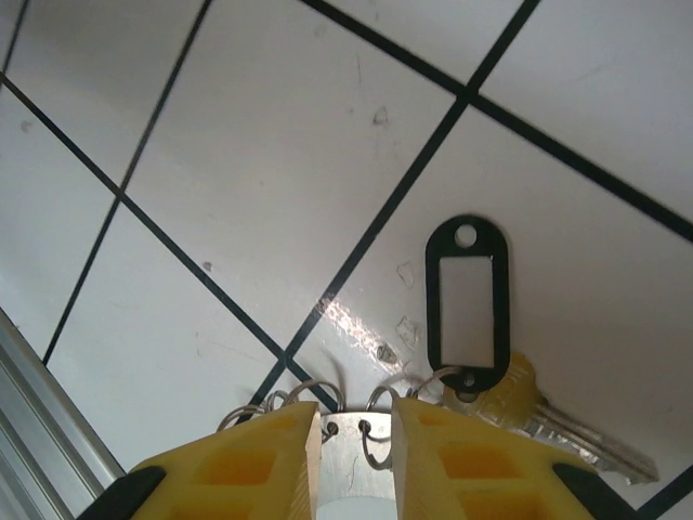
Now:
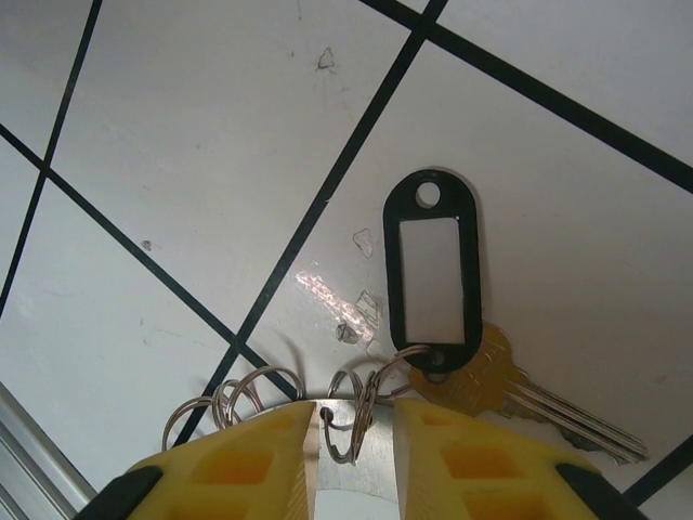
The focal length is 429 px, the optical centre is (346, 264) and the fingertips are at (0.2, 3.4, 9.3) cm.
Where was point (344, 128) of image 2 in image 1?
[394, 175]
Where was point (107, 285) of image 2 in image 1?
[167, 300]
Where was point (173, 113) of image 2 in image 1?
[241, 152]
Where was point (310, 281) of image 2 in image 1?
[355, 305]
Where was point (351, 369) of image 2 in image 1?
[390, 386]
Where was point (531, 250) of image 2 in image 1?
[555, 290]
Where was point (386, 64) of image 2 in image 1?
[433, 123]
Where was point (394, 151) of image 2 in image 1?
[438, 196]
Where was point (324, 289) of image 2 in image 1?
[368, 313]
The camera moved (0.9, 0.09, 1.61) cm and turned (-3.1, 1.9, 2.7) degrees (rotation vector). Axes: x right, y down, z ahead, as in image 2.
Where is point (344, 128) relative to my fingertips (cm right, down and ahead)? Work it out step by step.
Match in image 1: (394, 175)
Lens distortion: small
Corrected for the turn = (394, 175) rotated by (3.1, -1.9, -2.7) degrees = (375, 149)
Disparity in x = 375 − 344 = 31 px
Pixels from centre = 375 − 346 = 29 px
Depth = (focal length × move right − pixels from centre × move ahead) ÷ disparity = (429 × 0.9 − 29 × 1.61) ÷ 31 = (386.1 − 46.69) ÷ 31 = 339.41 ÷ 31 = 10.9 cm
Right of the camera = (x − centre x) × depth ÷ focal length = (344 − 346) × 10.9 ÷ 429 = -0.1 cm
Down from the camera = (y − centre y) × depth ÷ focal length = (128 − 264) × 10.9 ÷ 429 = -3.5 cm
From the fingertips = (right, down, depth) − fingertips = (-0.1, -3.5, 10.9) − (0.2, 3.4, 9.3) = (-0.3, -6.9, 1.6) cm
Would the fingertips close on that exact spot? no
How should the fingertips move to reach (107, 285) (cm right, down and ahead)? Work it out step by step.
Match in image 1: (167, 300)
Lens distortion: small
Corrected for the turn = (167, 300) rotated by (3.1, -1.9, -2.7) degrees = (152, 286)
Disparity in x = 152 − 107 = 45 px
Pixels from centre = 152 − 346 = -194 px
Depth = (focal length × move right − pixels from centre × move ahead) ÷ disparity = (429 × 0.9 − (-194) × 1.61) ÷ 45 = (386.1 − (-312.34)) ÷ 45 = 698.44 ÷ 45 = 15.5 cm
Right of the camera = (x − centre x) × depth ÷ focal length = (107 − 346) × 15.5 ÷ 429 = -8.6 cm
Down from the camera = (y − centre y) × depth ÷ focal length = (285 − 264) × 15.5 ÷ 429 = 0.8 cm
From the fingertips = (right, down, depth) − fingertips = (-8.6, 0.8, 15.5) − (0.2, 3.4, 9.3) = (-8.8, -2.6, 6.2) cm
Would the fingertips close on that exact spot? no
